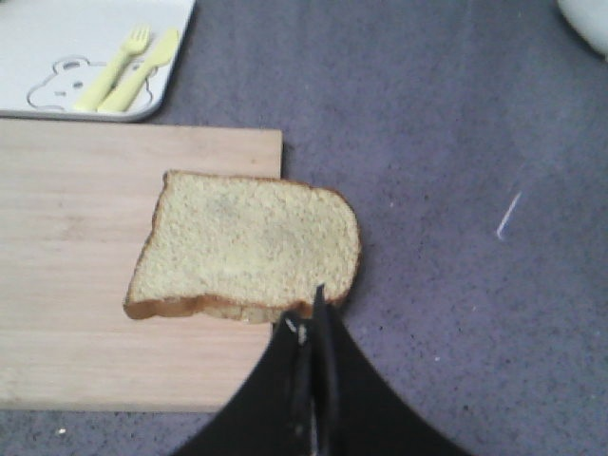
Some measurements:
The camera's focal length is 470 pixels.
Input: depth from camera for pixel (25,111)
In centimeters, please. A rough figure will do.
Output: 41
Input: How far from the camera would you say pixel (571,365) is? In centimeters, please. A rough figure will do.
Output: 30
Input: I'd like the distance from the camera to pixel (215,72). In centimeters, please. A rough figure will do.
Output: 49
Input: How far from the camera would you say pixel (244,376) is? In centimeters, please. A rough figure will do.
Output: 27
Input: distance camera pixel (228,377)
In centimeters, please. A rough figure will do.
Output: 27
